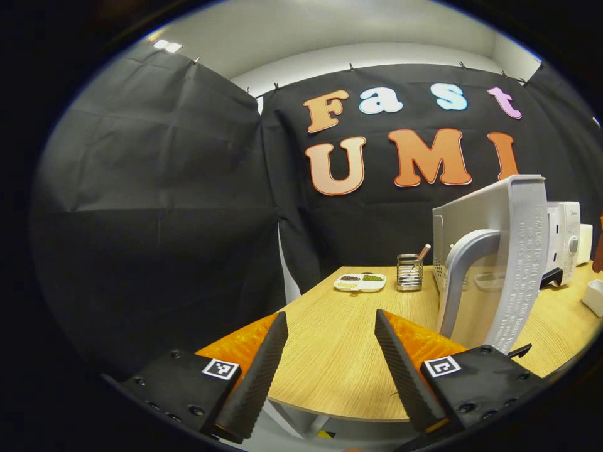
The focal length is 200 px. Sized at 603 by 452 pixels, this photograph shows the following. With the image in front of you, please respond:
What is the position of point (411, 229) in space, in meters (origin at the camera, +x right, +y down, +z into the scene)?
(0.501, 0.017, 0.824)

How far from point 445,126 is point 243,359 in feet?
3.656

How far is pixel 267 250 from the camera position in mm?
1004

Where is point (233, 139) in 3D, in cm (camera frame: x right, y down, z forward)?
(-34.8, -47.9, 87.2)

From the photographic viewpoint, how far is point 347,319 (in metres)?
0.384

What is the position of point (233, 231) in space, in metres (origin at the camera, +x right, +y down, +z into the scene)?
(-0.284, 0.024, 0.808)

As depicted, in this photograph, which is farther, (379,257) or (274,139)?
(274,139)

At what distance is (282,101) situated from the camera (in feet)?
3.536

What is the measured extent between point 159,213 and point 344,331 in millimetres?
629

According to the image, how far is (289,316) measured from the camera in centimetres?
42.0

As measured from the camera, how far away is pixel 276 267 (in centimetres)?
106.7

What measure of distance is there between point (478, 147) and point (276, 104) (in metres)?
1.212

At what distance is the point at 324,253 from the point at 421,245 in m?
0.538

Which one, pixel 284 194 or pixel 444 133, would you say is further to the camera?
pixel 284 194

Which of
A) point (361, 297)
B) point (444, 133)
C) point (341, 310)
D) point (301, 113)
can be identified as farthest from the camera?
point (301, 113)

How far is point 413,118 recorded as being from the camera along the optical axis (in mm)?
742

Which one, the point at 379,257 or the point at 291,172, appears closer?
the point at 379,257

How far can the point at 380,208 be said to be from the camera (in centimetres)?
88.0

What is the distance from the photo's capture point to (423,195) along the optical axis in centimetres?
77.6

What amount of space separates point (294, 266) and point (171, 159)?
0.898 metres

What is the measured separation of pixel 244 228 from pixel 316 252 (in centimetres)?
49.1

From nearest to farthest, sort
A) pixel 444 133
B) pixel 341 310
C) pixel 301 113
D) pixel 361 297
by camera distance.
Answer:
pixel 341 310
pixel 361 297
pixel 444 133
pixel 301 113

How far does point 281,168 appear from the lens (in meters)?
1.080
